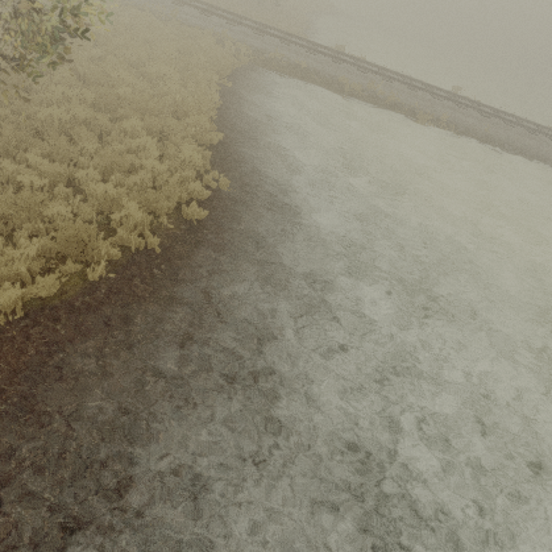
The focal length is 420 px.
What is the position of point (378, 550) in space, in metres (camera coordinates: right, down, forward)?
(1.26, 3.29, 5.66)

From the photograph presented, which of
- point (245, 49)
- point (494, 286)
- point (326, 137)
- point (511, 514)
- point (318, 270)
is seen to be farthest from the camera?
point (245, 49)

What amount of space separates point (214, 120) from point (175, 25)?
8.48 meters

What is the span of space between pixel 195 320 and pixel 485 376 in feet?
18.7

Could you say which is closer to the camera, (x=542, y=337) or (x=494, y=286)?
(x=542, y=337)

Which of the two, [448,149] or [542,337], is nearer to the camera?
[542,337]

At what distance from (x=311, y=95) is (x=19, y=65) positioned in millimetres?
13044

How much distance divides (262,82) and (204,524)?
15959 millimetres

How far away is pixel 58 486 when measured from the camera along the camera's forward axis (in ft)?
16.2

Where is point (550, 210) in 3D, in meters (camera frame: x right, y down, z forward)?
(11.51, -2.85, 17.42)

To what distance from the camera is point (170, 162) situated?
9.52 m

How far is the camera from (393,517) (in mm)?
5995

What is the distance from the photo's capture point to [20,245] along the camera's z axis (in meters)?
6.68

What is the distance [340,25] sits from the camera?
113 feet

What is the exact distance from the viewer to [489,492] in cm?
676

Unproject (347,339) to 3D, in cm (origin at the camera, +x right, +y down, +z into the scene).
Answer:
(131, 110, 794)

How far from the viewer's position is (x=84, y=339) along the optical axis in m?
6.19

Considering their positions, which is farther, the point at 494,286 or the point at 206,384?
the point at 494,286

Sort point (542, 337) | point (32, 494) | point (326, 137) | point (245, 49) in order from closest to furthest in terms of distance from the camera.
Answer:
point (32, 494) < point (542, 337) < point (326, 137) < point (245, 49)

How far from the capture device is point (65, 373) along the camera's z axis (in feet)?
19.0

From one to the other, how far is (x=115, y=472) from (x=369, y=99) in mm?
18789

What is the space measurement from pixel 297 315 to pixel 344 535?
337 centimetres
